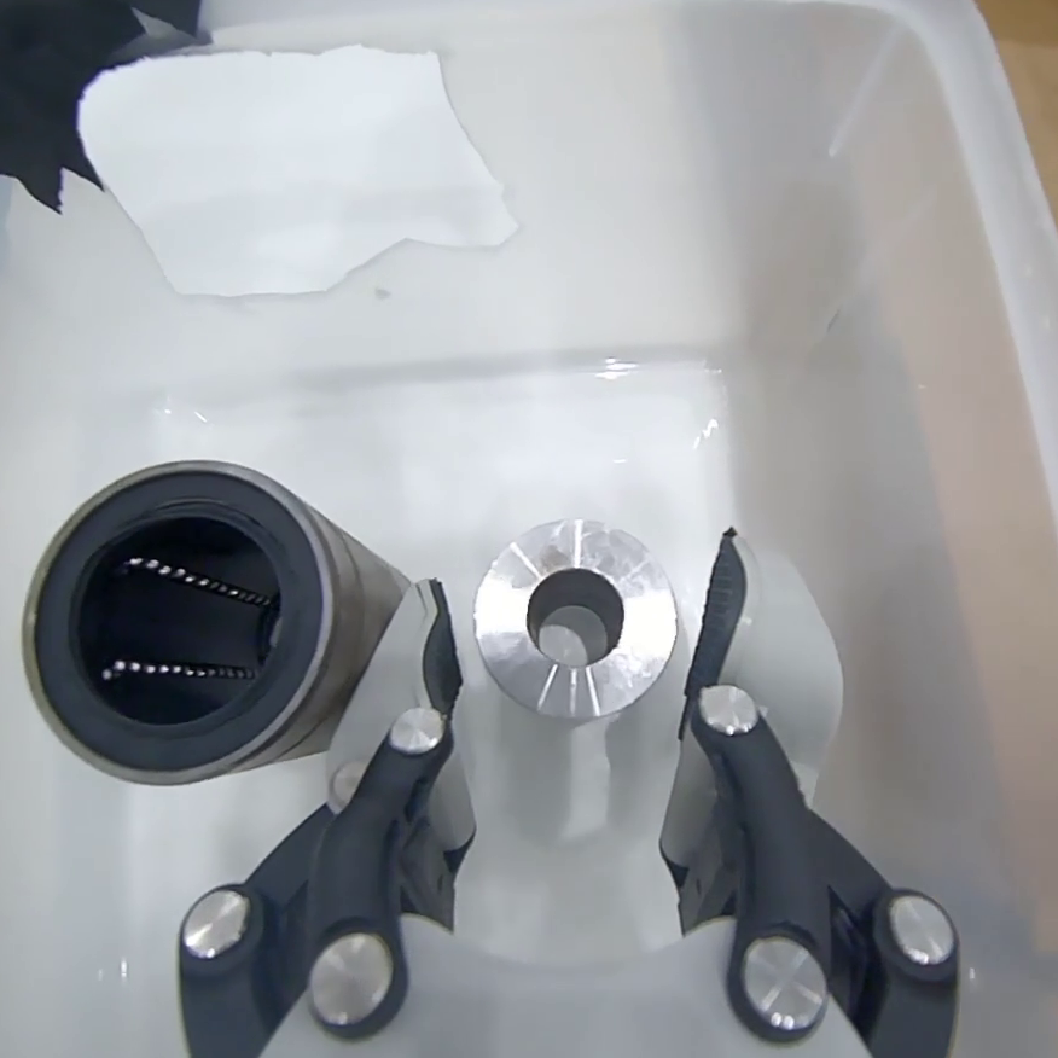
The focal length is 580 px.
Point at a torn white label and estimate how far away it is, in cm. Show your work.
Pixel: (256, 169)
Endpoints: (101, 179), (483, 162)
Apparent size = sqrt((483 - 101)**2 + (179 - 162)**2) = 382 px
Physical size ~ 7.1 cm
Depth = focal length * physical size / apparent size = 580 * 7.1 / 382 = 10.8 cm
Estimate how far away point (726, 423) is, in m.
0.170
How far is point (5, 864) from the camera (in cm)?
14.1
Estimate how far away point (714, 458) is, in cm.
16.9
